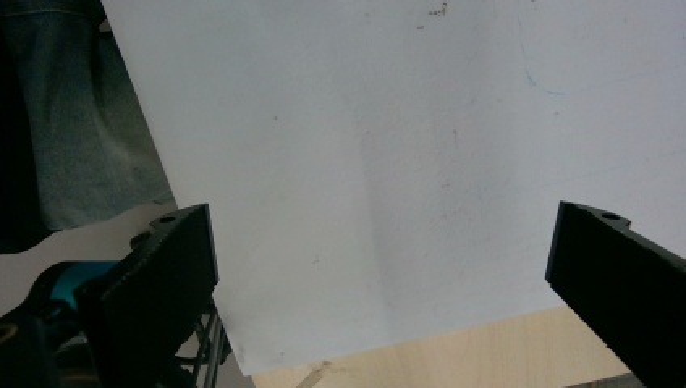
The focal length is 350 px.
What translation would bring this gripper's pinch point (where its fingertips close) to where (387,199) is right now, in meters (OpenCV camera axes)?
(0.028, -0.001, 0.182)

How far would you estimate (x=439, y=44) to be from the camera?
0.878 feet

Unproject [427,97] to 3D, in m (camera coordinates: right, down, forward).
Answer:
(0.067, -0.075, 0.276)

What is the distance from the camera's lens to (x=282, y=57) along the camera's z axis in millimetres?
266

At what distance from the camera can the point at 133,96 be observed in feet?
1.16

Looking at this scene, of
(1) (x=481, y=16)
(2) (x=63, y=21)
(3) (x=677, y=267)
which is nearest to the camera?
(3) (x=677, y=267)

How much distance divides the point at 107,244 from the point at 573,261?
1.10 m

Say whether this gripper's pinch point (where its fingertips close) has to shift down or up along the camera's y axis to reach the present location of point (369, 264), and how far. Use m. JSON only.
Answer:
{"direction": "down", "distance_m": 0.055}

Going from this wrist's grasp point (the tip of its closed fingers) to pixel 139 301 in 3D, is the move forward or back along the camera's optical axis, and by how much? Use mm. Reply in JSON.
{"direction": "back", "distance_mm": 46}

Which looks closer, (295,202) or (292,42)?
(292,42)

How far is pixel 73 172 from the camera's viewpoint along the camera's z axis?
345 mm

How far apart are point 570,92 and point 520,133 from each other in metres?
0.05

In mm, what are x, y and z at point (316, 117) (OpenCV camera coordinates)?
(-21, -60, 277)

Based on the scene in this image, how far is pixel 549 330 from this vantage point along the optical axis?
0.34 m

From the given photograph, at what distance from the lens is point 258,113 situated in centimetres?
27.5

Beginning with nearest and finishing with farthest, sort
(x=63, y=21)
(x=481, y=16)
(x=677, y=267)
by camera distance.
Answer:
(x=677, y=267) → (x=481, y=16) → (x=63, y=21)

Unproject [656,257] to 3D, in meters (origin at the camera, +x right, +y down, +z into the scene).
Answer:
(0.060, 0.012, 0.067)

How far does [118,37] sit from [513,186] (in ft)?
1.09

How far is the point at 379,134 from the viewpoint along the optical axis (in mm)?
281

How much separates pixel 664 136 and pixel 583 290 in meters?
0.30

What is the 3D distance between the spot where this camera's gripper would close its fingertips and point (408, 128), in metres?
0.18

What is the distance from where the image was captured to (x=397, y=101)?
27.6 centimetres

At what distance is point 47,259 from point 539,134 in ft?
3.90

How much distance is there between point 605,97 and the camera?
0.919ft

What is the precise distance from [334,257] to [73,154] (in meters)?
0.28

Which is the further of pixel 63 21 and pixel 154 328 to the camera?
pixel 63 21

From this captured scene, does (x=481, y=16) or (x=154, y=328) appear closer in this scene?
(x=154, y=328)
